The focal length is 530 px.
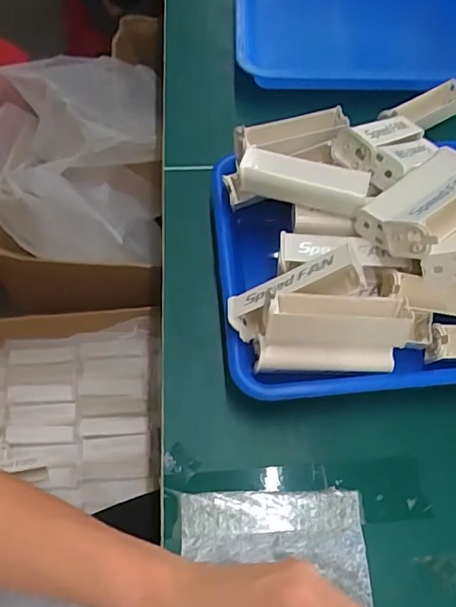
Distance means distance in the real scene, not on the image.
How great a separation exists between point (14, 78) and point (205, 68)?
1.773ft

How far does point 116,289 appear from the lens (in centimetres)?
90.2

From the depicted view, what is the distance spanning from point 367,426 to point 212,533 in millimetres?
137

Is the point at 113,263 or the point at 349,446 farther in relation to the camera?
the point at 113,263

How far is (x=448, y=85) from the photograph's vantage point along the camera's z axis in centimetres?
56.7

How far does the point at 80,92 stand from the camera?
42.51 inches

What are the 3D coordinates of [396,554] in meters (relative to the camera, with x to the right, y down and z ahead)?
(0.113, 0.168, 0.340)

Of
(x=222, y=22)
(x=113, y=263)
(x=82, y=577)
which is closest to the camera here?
(x=82, y=577)

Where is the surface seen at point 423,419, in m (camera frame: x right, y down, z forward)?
(0.146, 0.087, 0.388)

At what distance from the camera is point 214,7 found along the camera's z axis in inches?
26.69

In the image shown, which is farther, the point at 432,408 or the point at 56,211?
the point at 56,211

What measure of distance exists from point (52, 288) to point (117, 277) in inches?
4.80

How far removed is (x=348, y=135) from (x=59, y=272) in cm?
58.1

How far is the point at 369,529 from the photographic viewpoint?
1.144 feet

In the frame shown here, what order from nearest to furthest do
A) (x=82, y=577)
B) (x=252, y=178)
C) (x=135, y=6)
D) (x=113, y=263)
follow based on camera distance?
(x=82, y=577)
(x=252, y=178)
(x=113, y=263)
(x=135, y=6)

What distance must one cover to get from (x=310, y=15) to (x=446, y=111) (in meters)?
0.25

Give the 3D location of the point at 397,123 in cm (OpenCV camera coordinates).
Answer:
(15.3, -16.1, 48.7)

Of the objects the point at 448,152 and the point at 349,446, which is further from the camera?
the point at 448,152

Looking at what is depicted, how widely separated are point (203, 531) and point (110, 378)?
49.9 centimetres

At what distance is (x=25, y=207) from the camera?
87.7cm

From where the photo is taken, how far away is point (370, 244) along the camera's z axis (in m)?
0.41

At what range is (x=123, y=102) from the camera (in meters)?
1.09

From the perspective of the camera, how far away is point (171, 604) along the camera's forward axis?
27.1 centimetres
